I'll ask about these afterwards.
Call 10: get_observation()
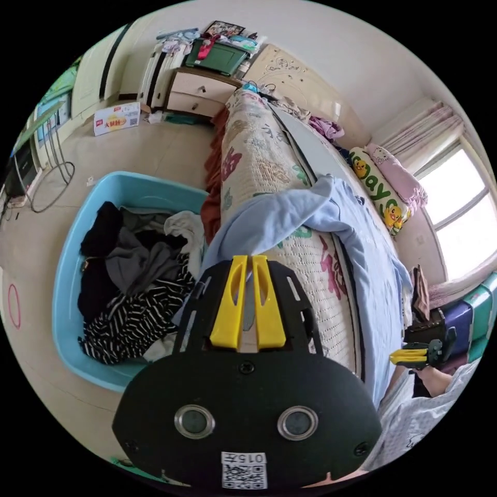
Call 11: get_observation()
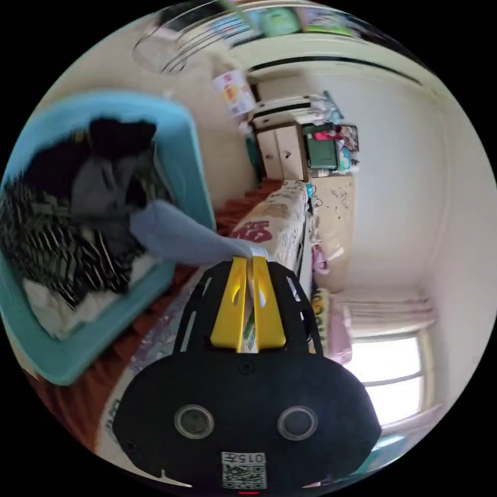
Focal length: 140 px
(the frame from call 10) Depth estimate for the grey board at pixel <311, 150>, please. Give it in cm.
approximately 51.5 centimetres
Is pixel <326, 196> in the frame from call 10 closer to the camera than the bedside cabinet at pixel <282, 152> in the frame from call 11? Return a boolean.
true
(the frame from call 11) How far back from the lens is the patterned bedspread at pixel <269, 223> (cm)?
approximately 48.5 centimetres
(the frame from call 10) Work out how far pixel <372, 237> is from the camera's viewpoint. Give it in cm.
approximately 46.5 centimetres
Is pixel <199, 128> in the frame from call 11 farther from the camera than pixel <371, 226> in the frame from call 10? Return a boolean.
true
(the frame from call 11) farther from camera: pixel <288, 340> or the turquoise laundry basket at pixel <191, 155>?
the turquoise laundry basket at pixel <191, 155>
